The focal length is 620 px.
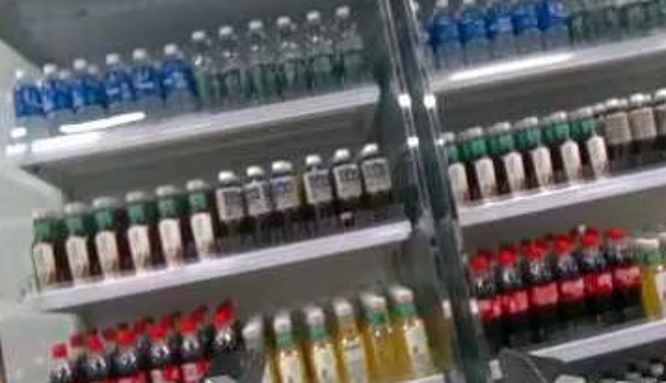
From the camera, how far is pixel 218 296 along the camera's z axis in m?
1.678

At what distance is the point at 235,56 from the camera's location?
1.538m

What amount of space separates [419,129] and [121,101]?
73.6cm

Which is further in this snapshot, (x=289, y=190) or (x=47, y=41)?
(x=47, y=41)

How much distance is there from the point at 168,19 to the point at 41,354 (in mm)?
907

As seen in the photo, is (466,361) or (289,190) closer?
(466,361)

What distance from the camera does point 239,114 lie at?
1.471m

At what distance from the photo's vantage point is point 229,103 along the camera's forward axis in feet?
5.025

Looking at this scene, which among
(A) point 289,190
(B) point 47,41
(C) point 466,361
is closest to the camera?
(C) point 466,361

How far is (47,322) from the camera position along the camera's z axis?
148.1 cm

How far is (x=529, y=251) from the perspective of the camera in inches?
58.05

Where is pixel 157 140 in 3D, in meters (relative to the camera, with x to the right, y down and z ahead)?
(-0.422, -0.122, 1.489)

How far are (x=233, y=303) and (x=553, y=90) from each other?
1089 mm

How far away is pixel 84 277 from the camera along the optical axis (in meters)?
1.398

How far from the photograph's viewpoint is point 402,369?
54.90 inches

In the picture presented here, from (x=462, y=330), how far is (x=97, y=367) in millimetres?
811

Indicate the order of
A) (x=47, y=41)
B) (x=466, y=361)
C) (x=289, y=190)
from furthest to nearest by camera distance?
1. (x=47, y=41)
2. (x=289, y=190)
3. (x=466, y=361)

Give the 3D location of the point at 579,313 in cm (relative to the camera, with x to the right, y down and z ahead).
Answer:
(59.1, 29.2, 144.6)

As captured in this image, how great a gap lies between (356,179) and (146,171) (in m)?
0.606

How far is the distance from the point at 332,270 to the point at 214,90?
0.580 meters

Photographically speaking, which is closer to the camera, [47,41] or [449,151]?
[449,151]

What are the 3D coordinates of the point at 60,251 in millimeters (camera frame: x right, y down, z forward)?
(-621, 138, 1400)

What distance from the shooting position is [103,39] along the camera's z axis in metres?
1.713
